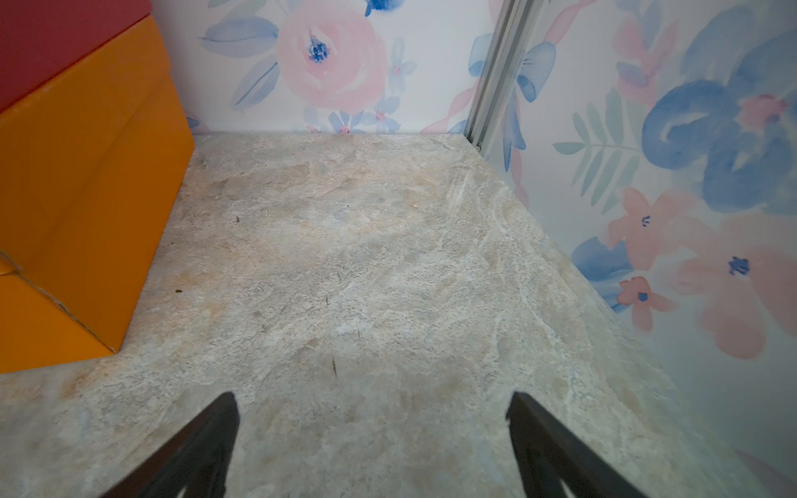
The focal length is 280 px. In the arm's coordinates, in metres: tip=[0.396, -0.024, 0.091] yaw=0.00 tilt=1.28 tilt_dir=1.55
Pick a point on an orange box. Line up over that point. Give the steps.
Orange box: at (98, 142)
Spot straight below the gripper: (368, 463)
Offset right in the picture ≈ -0.176 m
Offset up in the picture ≈ 0.128 m
Picture right, in the arm's axes = (cos(yaw), sin(yaw)) = (cos(0.00), sin(0.00)) = (1.000, 0.000)
Picture up, in the arm's axes = (-sin(yaw), cos(yaw)) = (0.000, 1.000)
Move = offset right · picture right + offset up · picture up = -0.176 · (1.000, 0.000) + 0.128 · (0.000, 1.000) = (-0.176, 0.128) m
New position = tip + move = (0.396, -0.024) + (-0.176, 0.128) = (0.220, 0.104) m
Length of the move = √((-0.176)² + 0.128²) = 0.218 m
Lined up before moving (within 0.02 m)? 0.218 ≥ 0.02, so no
